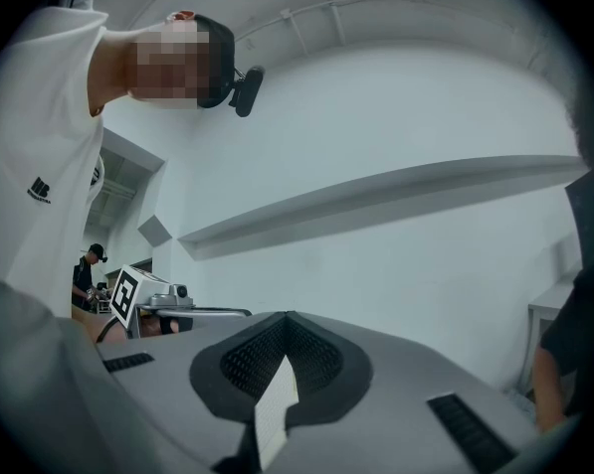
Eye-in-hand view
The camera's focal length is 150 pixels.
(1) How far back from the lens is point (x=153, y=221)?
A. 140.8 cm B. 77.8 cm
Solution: B
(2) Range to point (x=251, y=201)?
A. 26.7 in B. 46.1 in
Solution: A
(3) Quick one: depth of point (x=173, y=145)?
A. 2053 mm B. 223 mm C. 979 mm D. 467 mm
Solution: C
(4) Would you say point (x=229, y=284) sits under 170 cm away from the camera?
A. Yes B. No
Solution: A
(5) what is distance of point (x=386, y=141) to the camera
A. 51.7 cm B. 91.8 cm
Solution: A
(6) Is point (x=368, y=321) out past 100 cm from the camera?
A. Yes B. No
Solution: B
